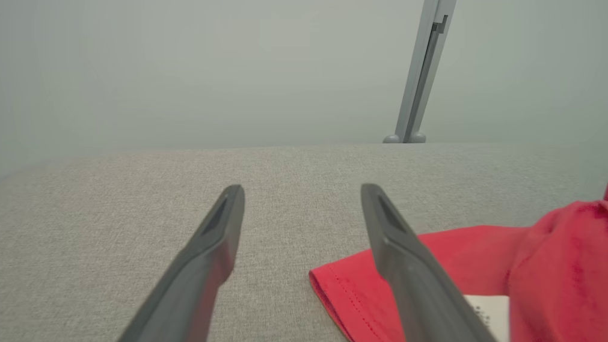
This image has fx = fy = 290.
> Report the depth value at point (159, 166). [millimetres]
347 mm
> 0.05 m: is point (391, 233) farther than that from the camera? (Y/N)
Y
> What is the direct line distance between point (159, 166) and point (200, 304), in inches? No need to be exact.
13 in
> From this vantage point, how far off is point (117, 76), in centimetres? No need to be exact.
58 cm
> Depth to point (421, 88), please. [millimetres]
671 mm
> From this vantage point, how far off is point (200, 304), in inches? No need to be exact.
3 in
